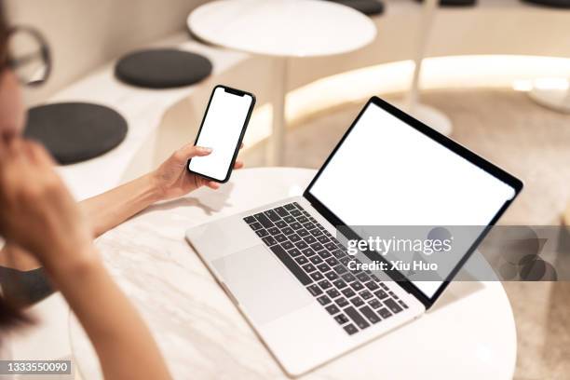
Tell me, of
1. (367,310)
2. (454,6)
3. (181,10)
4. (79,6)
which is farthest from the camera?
(454,6)

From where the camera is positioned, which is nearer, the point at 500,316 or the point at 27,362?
the point at 500,316

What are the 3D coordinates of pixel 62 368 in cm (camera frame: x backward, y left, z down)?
(-100, 44, 35)

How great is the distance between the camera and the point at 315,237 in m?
0.87

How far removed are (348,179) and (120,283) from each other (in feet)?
1.41

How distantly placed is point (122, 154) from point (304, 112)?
1.59 m

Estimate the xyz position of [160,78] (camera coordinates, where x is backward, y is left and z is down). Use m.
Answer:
(-1.92, 0.47, -0.42)

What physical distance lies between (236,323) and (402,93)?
283cm

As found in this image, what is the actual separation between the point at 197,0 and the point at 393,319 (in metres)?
2.25

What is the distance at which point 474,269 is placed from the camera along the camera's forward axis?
0.86m

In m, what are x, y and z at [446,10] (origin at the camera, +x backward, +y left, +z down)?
(-3.15, -1.00, -1.11)

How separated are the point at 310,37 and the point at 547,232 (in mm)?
1322

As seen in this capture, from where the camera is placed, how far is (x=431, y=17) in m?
2.53

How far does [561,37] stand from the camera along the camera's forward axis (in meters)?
3.27

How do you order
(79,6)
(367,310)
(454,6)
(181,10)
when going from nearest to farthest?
(367,310)
(79,6)
(181,10)
(454,6)

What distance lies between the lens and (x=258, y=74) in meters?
2.47

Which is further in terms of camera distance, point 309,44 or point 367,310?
point 309,44

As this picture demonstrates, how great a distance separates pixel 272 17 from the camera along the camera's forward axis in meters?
1.65

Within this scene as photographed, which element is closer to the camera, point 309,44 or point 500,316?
point 500,316

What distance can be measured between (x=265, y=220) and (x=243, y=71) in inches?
60.9

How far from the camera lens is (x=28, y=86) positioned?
47cm

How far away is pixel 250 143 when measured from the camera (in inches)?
101

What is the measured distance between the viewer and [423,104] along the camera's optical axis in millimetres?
3057
